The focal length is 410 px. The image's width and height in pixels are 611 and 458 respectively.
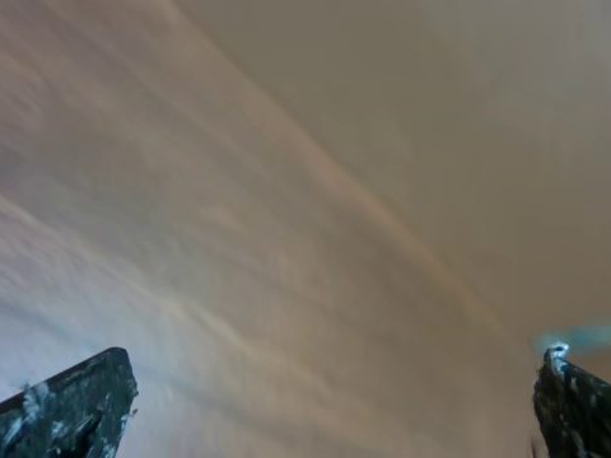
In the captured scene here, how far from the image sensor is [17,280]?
333mm

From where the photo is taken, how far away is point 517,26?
513 mm

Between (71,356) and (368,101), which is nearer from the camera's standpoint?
(71,356)

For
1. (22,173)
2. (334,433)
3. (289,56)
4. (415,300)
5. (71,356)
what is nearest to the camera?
(71,356)

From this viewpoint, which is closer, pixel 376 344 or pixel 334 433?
pixel 334 433

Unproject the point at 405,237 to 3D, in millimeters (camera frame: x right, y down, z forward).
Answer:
(191, 16, 774)

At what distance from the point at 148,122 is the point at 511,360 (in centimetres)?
86.1

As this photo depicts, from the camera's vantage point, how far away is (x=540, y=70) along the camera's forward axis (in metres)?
0.545

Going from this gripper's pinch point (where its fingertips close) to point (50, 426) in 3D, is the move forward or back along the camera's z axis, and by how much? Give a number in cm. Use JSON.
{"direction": "back", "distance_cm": 2.1}

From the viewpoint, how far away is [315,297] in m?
0.545

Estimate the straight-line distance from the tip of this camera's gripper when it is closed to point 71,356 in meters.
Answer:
0.312

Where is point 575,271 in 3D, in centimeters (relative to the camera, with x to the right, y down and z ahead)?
(55.9, 8.8, 80.6)

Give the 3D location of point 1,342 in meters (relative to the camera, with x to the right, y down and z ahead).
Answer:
(-0.215, 0.081, 0.312)

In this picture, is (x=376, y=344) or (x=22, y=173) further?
(x=376, y=344)

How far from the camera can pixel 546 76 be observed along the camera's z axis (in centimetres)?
54.8

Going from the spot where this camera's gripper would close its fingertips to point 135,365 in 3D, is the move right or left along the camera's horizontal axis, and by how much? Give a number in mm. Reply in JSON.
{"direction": "left", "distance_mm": 151}

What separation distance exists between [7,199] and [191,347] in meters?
0.197

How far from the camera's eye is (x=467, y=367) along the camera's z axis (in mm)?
743

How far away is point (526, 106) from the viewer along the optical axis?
23.01 inches

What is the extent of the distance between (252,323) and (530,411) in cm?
73.0

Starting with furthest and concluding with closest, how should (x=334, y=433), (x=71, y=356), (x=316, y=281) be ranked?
(x=316, y=281)
(x=334, y=433)
(x=71, y=356)

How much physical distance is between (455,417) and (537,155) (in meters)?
0.448

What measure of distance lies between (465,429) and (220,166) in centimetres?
56.7

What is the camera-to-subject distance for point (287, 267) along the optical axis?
0.532 meters

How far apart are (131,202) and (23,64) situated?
0.516 ft

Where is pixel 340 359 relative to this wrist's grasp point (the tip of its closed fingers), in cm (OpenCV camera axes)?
(3.9, 13.4, 43.6)

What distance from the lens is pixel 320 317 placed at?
53.6cm
